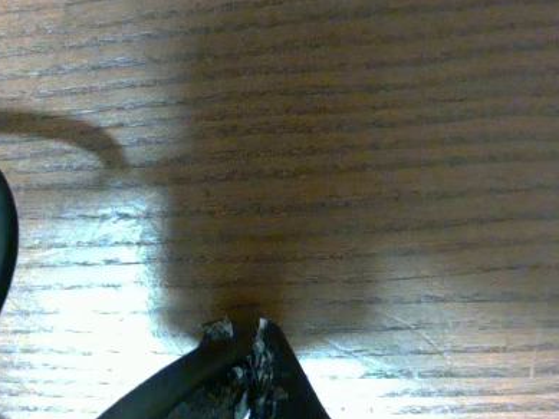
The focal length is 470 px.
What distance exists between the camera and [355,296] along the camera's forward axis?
95 millimetres

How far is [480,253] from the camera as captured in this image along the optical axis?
9.2 centimetres

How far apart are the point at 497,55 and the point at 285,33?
3.6cm

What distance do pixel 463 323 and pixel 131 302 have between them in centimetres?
6.8

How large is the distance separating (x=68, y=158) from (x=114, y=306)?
1.29 inches

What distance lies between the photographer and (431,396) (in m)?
0.102

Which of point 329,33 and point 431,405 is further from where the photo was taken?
point 431,405

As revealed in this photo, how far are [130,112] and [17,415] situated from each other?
0.257 feet

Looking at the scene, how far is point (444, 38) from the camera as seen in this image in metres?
0.081

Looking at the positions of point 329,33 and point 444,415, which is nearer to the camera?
point 329,33

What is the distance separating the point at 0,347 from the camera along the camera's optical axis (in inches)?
3.95

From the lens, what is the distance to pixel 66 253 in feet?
0.306

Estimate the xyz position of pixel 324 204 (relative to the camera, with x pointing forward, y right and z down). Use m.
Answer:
(0.090, 0.008, -0.001)

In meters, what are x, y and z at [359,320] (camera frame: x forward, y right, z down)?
(0.097, 0.016, 0.022)

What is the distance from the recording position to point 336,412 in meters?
0.103

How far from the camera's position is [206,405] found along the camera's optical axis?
68 mm

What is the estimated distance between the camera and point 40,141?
0.284 ft

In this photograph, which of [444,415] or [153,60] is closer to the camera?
[153,60]

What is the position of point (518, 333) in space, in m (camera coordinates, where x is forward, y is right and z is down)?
(0.097, 0.047, 0.025)

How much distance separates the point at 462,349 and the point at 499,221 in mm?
27

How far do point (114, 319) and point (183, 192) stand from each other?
33 millimetres
